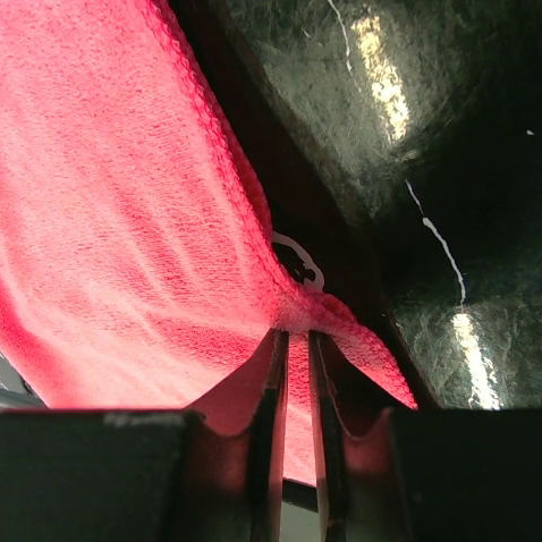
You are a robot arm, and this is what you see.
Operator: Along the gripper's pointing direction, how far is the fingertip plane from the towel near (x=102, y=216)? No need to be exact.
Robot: 37 mm or so.
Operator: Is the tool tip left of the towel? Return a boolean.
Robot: False
